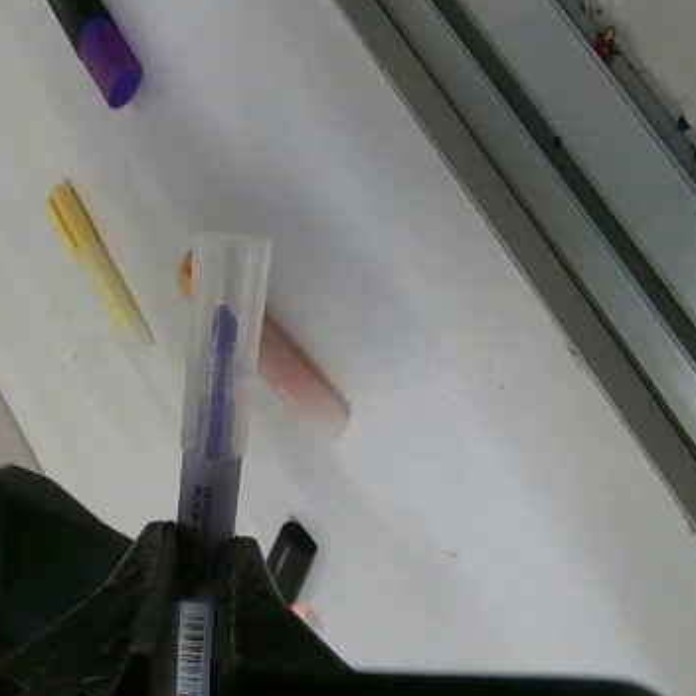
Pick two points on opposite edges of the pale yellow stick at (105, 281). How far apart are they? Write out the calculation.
Physical size ~ 10.7 cm
Endpoints: (53, 188), (138, 340)
Apparent size = sqrt((138 - 53)**2 + (340 - 188)**2) = 174 px
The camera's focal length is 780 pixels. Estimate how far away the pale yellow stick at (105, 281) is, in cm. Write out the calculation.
Distance = focal length * physical size / apparent size = 780 * 10.7 / 174 = 48.0 cm
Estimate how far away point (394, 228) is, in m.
0.27
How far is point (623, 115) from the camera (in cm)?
19.6
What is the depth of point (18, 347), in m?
0.75
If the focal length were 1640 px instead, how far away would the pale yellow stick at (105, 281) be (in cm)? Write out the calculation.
Distance = focal length * physical size / apparent size = 1640 * 10.7 / 174 = 100.9 cm
